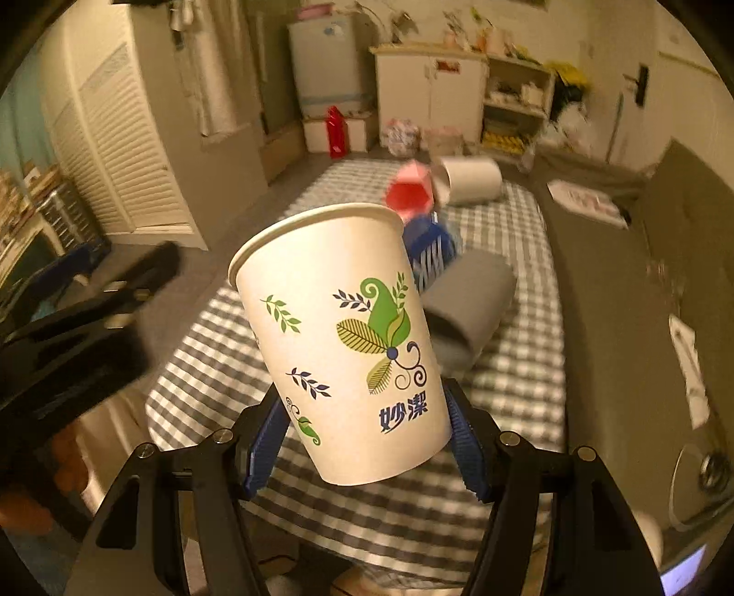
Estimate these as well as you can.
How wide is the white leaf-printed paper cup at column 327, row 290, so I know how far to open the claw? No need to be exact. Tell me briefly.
Maybe 6 cm.
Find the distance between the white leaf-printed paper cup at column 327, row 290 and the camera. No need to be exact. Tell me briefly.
It's 8 cm away.
